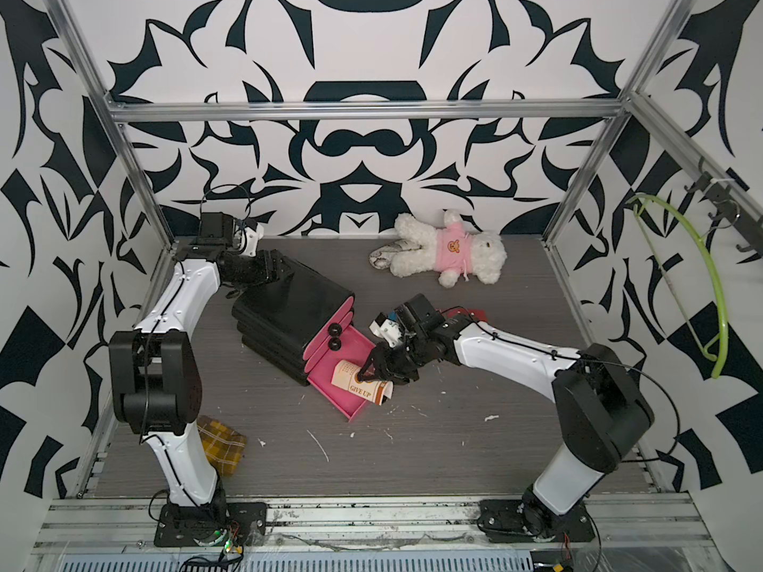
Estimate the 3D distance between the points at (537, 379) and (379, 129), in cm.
71.2
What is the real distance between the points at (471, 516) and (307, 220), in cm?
85.2
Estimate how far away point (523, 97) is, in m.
0.942
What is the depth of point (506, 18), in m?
0.819
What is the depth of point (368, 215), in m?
1.212
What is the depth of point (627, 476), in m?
0.824
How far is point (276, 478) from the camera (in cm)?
81.3
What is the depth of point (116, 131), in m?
0.964
